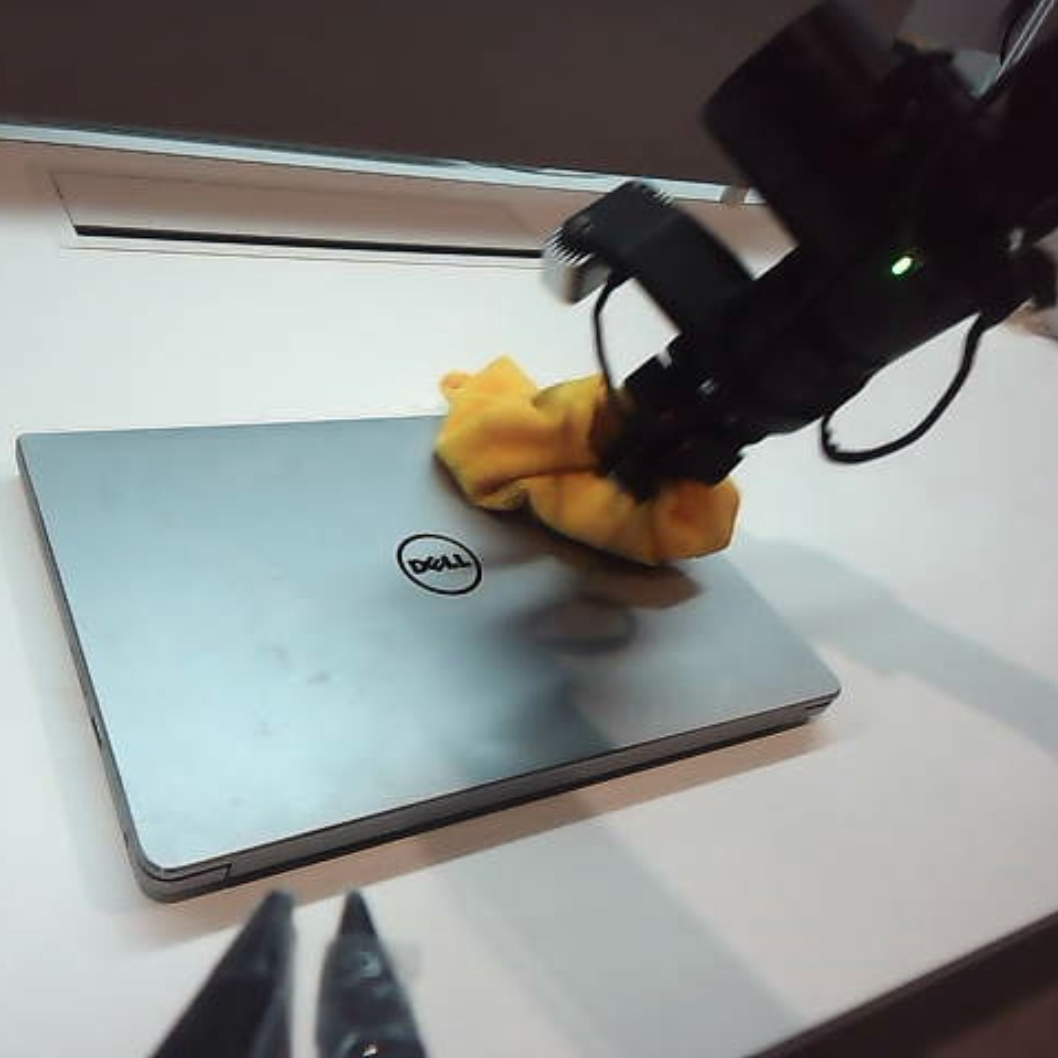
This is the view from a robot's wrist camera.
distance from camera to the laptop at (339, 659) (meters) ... 0.39
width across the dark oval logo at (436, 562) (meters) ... 0.04
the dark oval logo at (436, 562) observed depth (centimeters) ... 45
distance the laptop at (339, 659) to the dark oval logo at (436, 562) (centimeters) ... 8
